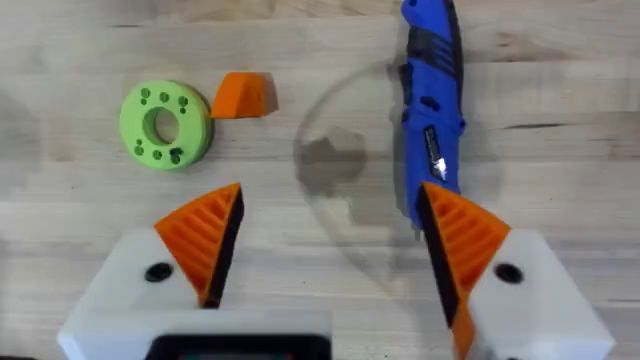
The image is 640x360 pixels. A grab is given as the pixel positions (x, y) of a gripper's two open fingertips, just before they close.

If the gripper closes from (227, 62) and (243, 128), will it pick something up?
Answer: Yes

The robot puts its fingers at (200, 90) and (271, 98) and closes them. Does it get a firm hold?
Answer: Yes

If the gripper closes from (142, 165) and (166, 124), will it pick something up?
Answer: Yes

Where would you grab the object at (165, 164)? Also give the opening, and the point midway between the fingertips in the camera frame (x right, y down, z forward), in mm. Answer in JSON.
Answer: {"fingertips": [[161, 72], [169, 122]], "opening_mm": 50, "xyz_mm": [-160, -77, 368]}

